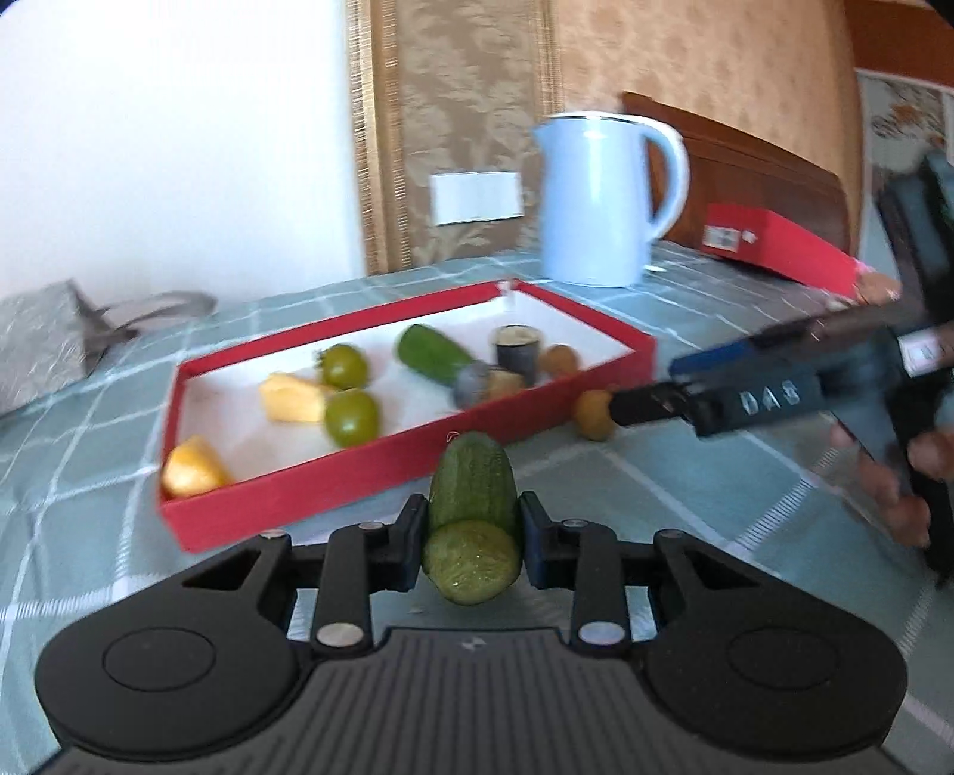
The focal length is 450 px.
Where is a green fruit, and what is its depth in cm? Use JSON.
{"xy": [352, 415], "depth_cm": 23.4}
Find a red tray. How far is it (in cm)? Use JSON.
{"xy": [273, 499], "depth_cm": 18.5}
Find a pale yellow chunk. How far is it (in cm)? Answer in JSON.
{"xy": [194, 469], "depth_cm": 17.5}
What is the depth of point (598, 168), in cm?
49.5
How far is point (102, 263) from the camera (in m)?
0.540
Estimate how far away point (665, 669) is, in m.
0.049
